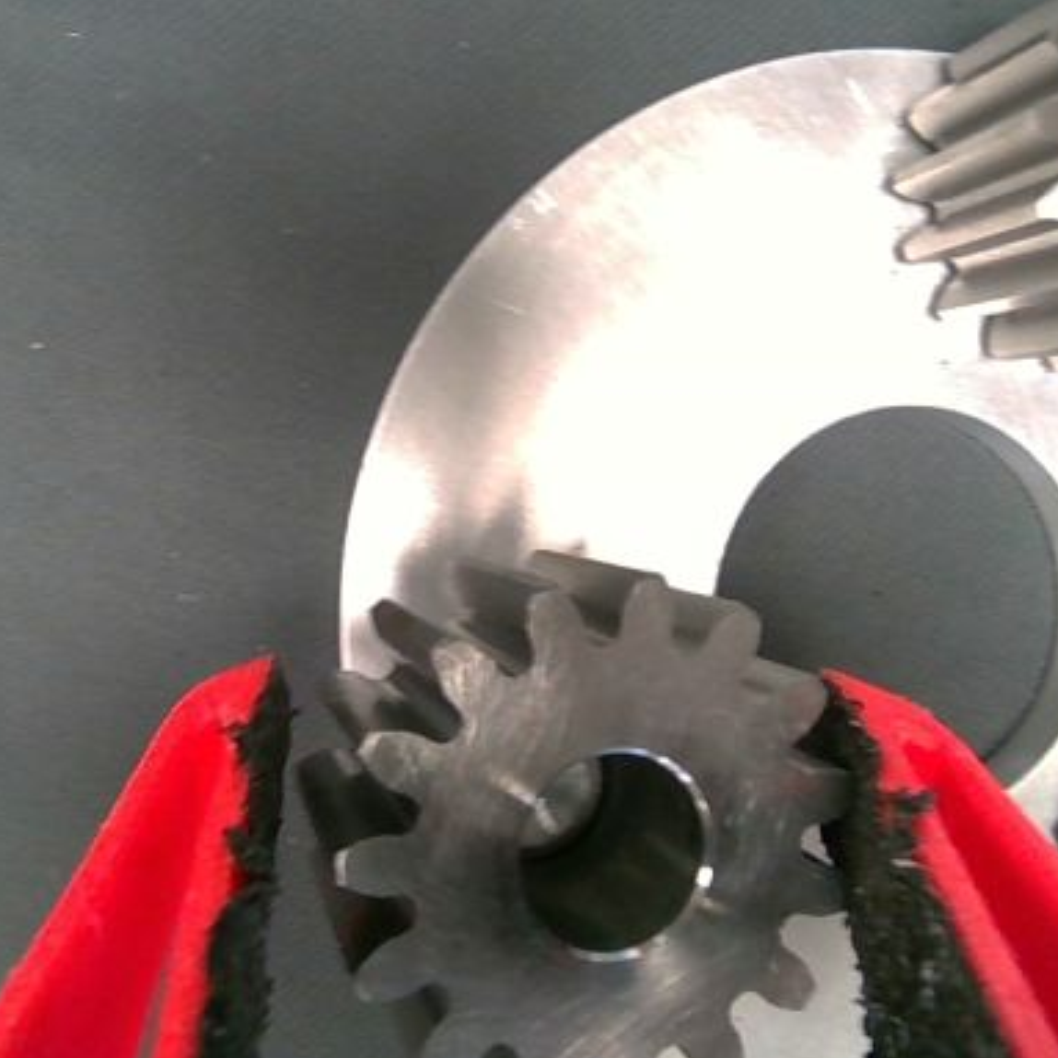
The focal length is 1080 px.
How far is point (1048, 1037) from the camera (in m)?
0.062
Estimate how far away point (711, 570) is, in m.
0.126
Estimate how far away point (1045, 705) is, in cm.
13.6
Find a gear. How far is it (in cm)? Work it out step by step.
Pixel: (581, 796)
Opposite edges: (310, 808), (803, 849)
Size in the image = √((803 - 310)² + (849 - 808)²) = 495 px
Physical size ≈ 3.9 cm
Depth = focal length · physical size / size in the image = 1080 · 3.9 / 495 = 8.5 cm
